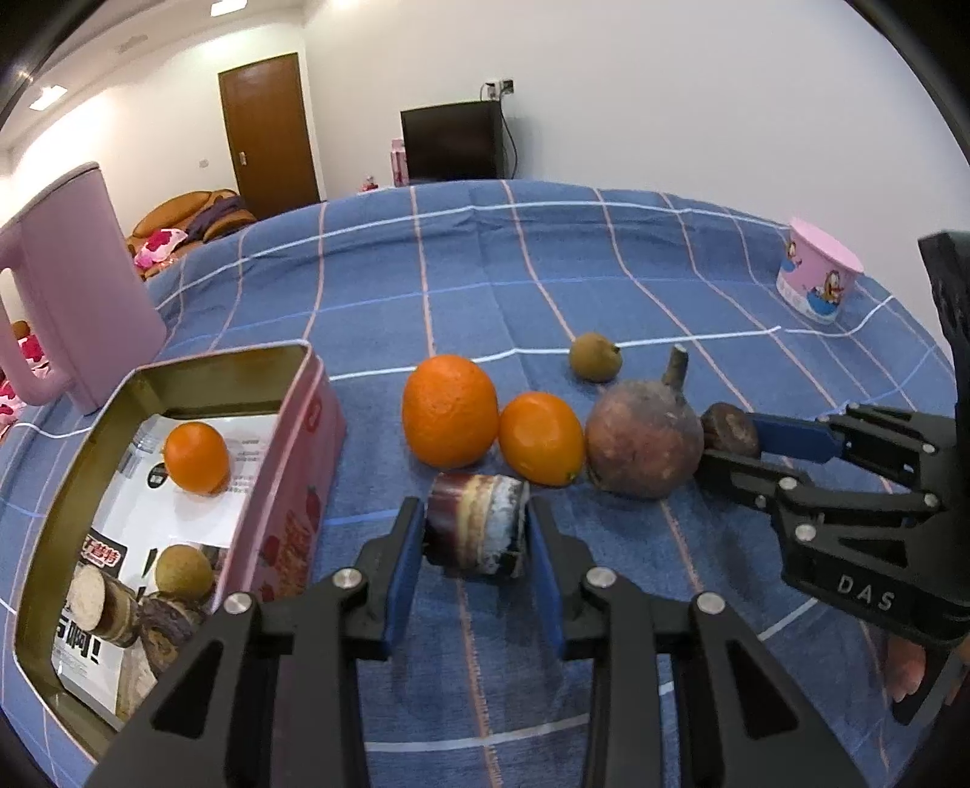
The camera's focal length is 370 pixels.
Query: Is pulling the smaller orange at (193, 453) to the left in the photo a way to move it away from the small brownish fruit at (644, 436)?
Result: Yes.
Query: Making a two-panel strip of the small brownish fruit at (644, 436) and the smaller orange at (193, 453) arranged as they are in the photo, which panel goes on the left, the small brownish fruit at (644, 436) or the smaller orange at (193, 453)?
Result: The smaller orange.
